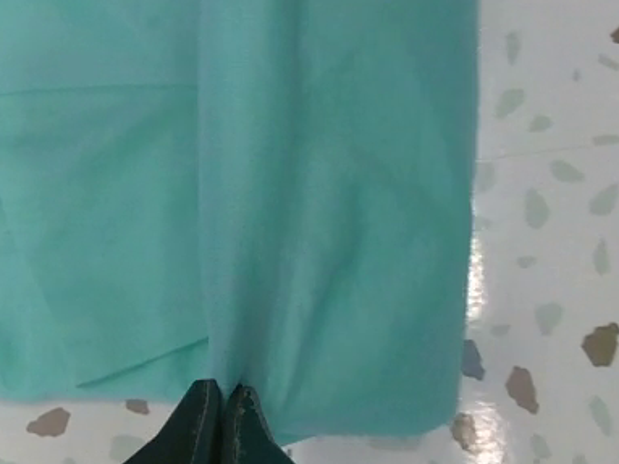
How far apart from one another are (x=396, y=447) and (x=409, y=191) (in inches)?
4.34

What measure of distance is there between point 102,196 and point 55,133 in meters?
0.036

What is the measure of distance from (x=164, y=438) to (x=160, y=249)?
0.179 meters

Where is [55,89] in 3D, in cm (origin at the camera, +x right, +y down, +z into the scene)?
(-11.6, -6.5, 28.5)

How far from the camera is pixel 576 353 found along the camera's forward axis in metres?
0.275

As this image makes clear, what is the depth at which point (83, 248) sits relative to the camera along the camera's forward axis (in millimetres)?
274

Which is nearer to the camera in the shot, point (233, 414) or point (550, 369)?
point (233, 414)

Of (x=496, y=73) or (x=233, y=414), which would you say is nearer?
(x=233, y=414)

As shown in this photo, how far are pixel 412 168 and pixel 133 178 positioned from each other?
4.83 inches

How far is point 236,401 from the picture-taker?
125mm

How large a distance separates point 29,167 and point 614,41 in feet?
0.864

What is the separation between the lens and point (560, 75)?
0.948ft

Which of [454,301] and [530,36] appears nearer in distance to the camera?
[454,301]

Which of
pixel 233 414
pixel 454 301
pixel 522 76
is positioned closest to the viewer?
pixel 233 414

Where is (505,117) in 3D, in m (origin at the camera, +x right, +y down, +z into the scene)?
(0.084, -0.049, 0.287)

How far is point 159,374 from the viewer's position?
0.881 ft

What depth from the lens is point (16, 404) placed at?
0.271 m

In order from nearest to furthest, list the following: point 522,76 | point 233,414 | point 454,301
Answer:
1. point 233,414
2. point 454,301
3. point 522,76

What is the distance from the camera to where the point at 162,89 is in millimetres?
283

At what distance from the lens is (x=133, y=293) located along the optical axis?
271mm

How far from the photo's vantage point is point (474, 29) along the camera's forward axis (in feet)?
0.955

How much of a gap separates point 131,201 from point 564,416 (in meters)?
0.210

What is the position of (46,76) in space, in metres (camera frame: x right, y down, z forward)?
(-0.121, -0.071, 0.288)
